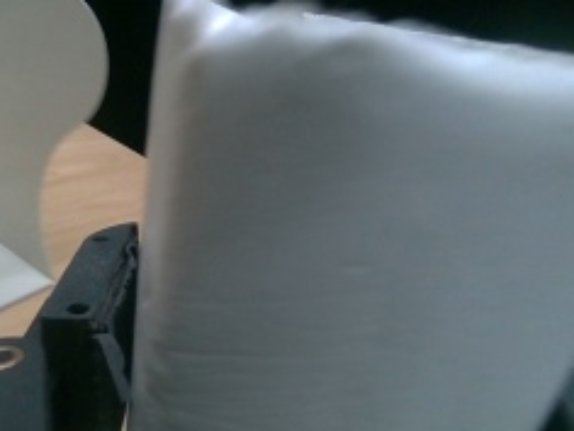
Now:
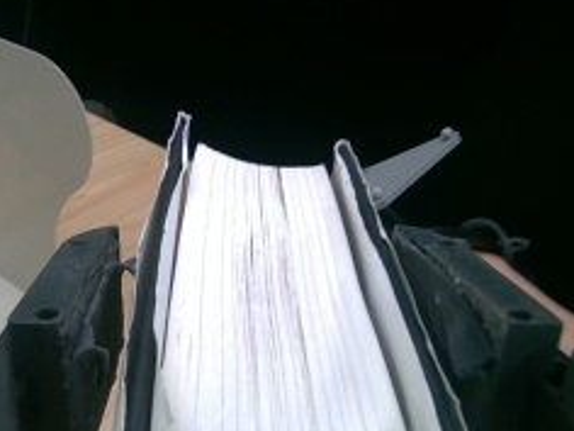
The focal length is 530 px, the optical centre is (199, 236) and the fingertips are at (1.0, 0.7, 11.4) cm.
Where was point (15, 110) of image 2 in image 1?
[28, 45]
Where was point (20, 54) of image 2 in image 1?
out of view
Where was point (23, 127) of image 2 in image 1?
[32, 63]
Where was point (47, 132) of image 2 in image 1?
[58, 68]
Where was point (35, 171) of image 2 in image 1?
[29, 116]
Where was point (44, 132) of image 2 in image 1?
[55, 68]
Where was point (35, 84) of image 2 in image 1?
[56, 21]
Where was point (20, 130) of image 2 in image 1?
[29, 65]
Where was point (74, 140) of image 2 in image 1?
[83, 83]
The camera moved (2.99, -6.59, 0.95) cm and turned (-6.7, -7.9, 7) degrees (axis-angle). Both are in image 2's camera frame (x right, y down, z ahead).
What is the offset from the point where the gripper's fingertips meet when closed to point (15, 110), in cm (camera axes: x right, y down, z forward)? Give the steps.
Match in image 1: (28, 45)
Lens distortion: small
Without the rotation = (28, 45) rotated by (6.7, 7.9, -7) degrees = (74, -1)
Shift in y = -1 - 110 = -111 px
Pixels from centre = -1 - 236 = -237 px
Depth = (focal length * move down - pixels from centre * move ahead) / shift = (530 * (-6.59) - (-237) * 0.95) / (-111) = (-3492.7 - (-225.15)) / (-111) = -3267.55 / (-111) = 29.4 cm
Right of the camera = (x - centre x) * depth / focal length = (15 - 199) * 29.4 / 530 = -10.2 cm
Down from the camera = (y - centre y) * depth / focal length = (110 - 236) * 29.4 / 530 = -7.0 cm
Offset = (right, down, depth) - fingertips = (-10.2, -7.0, 29.4) - (1.0, 0.7, 11.4) = (-11.2, -7.7, 18.0) cm
Would the fingertips close on that exact spot? no
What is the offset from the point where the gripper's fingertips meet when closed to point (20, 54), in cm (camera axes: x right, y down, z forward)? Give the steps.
Match in image 1: out of view, so can't triangulate
Estimated depth ≈ 27.1 cm
Right of the camera = (x - centre x) * depth / focal length = (20 - 199) * 27.1 / 530 = -9.2 cm
Down from the camera = (y - centre y) * depth / focal length = (54 - 236) * 27.1 / 530 = -9.3 cm
Offset = (right, down, depth) - fingertips = (-9.2, -9.3, 27.1) - (1.0, 0.7, 11.4) = (-10.2, -10.0, 15.7) cm
Would the fingertips close on that exact spot? no
